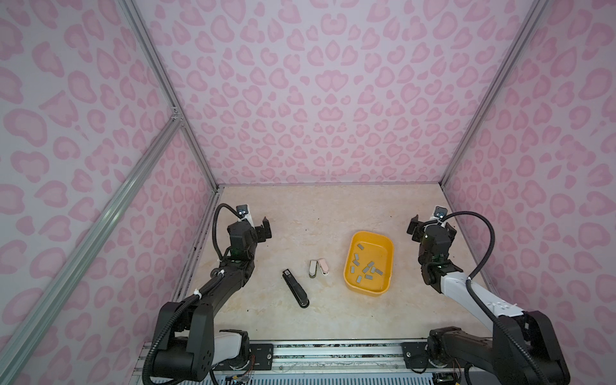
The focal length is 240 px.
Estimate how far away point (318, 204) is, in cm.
116.0
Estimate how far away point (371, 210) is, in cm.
113.1
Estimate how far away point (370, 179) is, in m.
1.258
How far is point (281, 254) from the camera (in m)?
0.988
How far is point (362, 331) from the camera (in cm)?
80.6
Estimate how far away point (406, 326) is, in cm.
81.6
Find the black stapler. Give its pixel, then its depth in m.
(299, 292), 0.848 m
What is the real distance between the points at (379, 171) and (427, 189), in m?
0.265
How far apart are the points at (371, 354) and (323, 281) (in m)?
0.280
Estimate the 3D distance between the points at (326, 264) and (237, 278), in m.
0.396
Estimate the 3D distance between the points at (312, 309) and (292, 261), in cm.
20.7
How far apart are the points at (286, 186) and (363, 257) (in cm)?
53.9
